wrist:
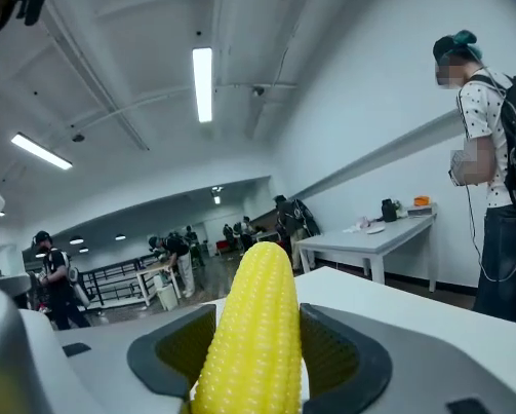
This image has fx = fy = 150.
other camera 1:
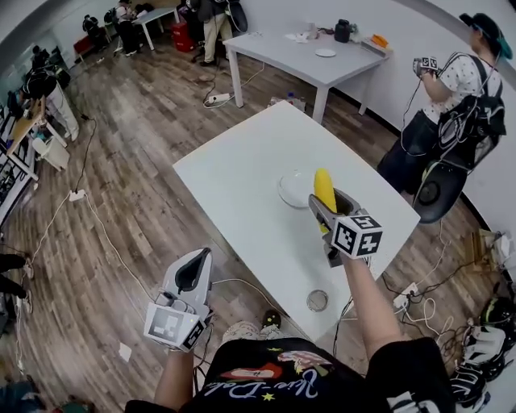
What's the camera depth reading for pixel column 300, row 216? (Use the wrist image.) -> 2.53 m
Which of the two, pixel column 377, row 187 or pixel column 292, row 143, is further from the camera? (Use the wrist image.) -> pixel column 292, row 143
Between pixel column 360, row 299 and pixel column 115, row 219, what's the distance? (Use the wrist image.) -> 6.94 m
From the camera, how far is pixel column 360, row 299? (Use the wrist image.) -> 0.34 m
